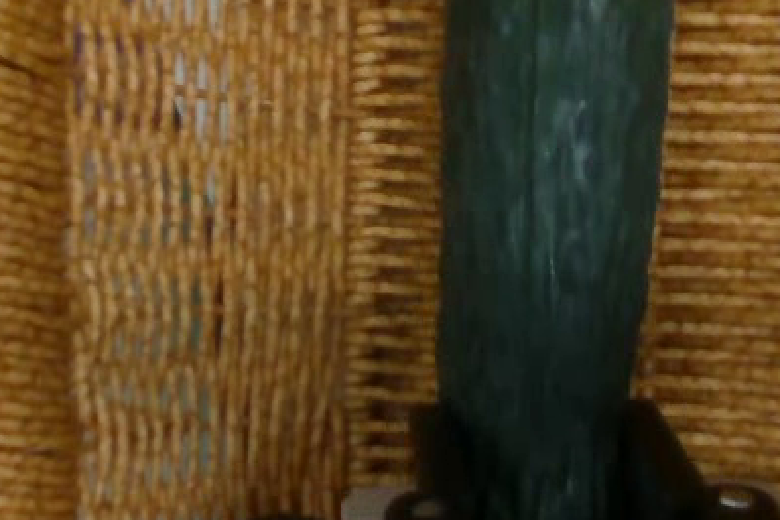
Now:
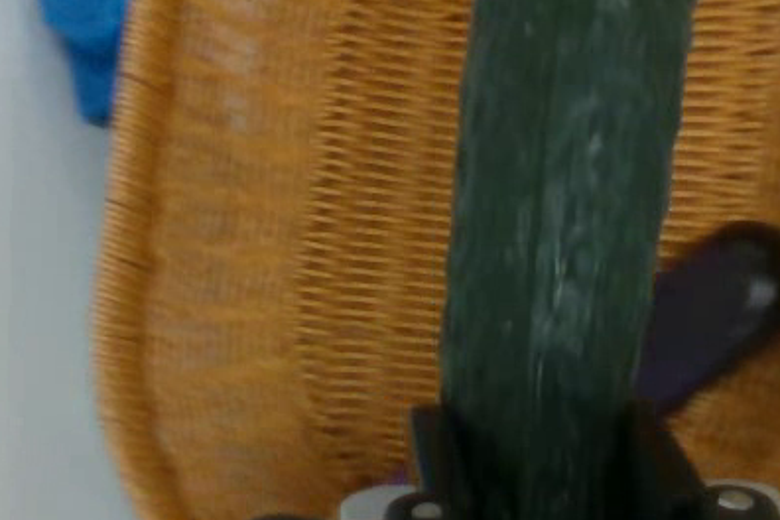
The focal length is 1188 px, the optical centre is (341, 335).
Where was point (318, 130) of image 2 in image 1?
[369, 117]
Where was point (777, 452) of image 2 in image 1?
out of view
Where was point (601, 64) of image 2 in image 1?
moved
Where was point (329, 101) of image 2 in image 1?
[386, 56]
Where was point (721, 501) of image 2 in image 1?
on the gripper
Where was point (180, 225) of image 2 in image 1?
[122, 345]
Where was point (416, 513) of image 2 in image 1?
on the gripper
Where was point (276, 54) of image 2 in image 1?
out of view
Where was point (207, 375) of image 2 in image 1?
out of view
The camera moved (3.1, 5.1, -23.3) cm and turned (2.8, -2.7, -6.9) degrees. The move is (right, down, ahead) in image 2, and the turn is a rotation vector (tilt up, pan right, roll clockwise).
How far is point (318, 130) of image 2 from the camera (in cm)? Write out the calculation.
Match in image 1: (369, 117)
Lens distortion: small
Without the rotation = (369, 117) rotated by (-2.8, 2.7, 6.9) degrees = (447, 184)
Disparity in x = 447 - 318 = 129 px
Pixels from centre = 447 - 341 = 106 px
Depth = (focal length × move right - pixels from centre × move ahead) / disparity = (1188 × 3.1 - 106 × (-23.3)) / 129 = (3682.8 - (-2469.8)) / 129 = 6152.6 / 129 = 47.7 cm
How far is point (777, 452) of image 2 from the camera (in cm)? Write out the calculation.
Match in image 1: out of view, so can't triangulate
Depth ≈ 36.9 cm
